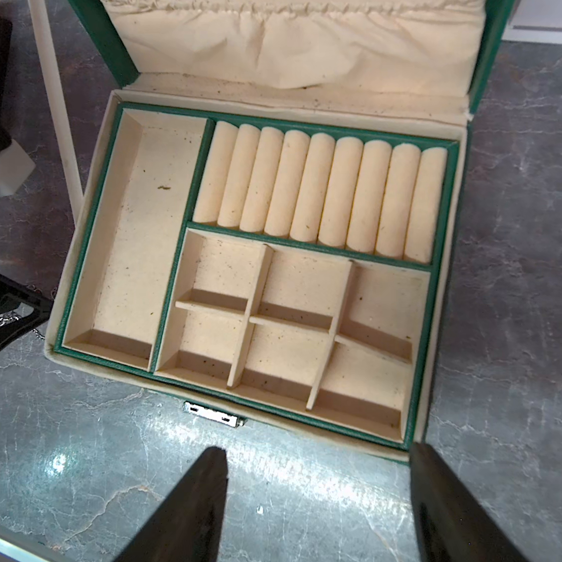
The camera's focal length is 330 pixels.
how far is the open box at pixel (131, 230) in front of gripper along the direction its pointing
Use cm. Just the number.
15.2
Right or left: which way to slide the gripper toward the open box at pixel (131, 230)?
left
